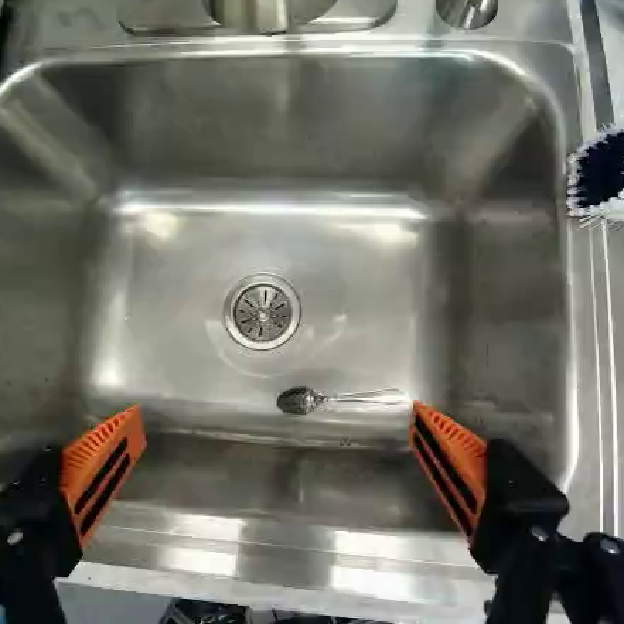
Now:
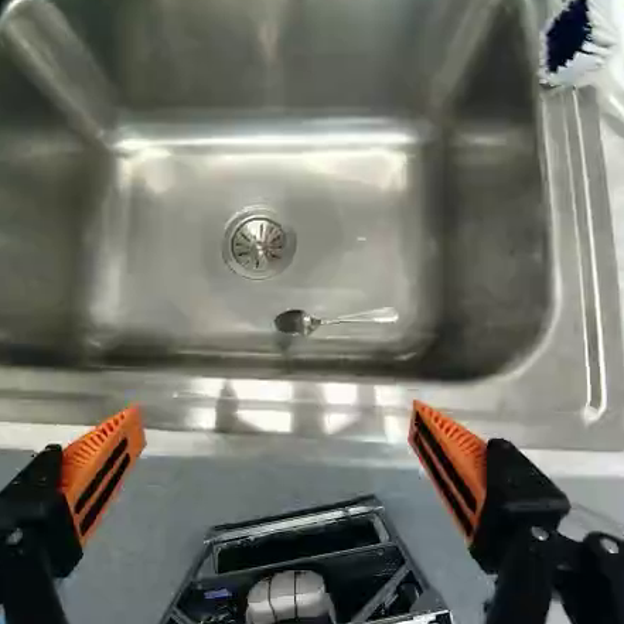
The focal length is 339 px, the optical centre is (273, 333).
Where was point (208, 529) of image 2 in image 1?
hidden
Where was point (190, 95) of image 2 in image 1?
[195, 163]
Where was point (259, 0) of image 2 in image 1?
[270, 87]
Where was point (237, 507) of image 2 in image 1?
hidden
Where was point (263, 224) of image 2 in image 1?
[268, 291]
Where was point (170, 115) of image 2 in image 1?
[174, 179]
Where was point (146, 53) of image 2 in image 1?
[150, 127]
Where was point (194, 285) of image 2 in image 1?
[195, 355]
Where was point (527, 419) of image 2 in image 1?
hidden
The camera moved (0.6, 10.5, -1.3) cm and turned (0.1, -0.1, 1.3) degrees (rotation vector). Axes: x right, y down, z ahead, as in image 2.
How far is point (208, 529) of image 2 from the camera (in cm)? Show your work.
Same point in image 1: hidden, so can't triangulate
Depth ≈ 108.1 cm
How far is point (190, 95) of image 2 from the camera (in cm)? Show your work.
Same point in image 1: (195, 163)
Lens distortion: small
Corrected for the turn = (195, 163) rotated by (-0.1, 0.1, -1.3) degrees = (192, 166)
Shift in y = 166 − 95 = 71 px
Pixels from centre = 166 − 333 = -167 px
Depth = (focal length × move down − pixels from centre × move ahead) / shift = (339 × 10.5 − (-167) × (-1.3)) / 71 = (3559.5 − 217.1) / 71 = 3342.4 / 71 = 47.1 cm
